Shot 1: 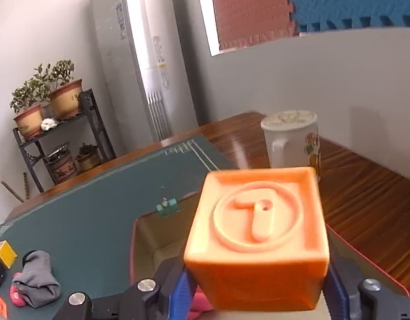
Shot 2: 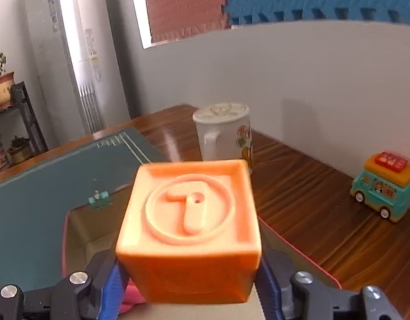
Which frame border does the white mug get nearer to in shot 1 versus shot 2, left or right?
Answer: right
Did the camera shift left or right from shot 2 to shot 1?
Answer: left
